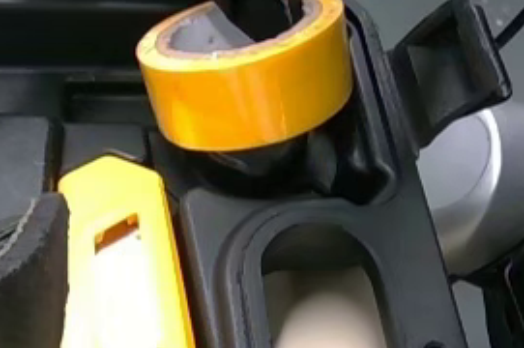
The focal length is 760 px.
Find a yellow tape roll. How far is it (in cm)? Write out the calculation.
Location: (244, 72)
Edge pixels: (148, 90), (350, 55)
Size in pixels = √((350 - 148)² + (90 - 55)²) = 205 px
True size ≈ 4.8 cm
Distance = focal length · true size / size in pixels = 760 · 4.8 / 205 = 17.8 cm
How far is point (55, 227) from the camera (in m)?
0.092
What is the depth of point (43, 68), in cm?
21.3
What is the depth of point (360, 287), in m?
0.183
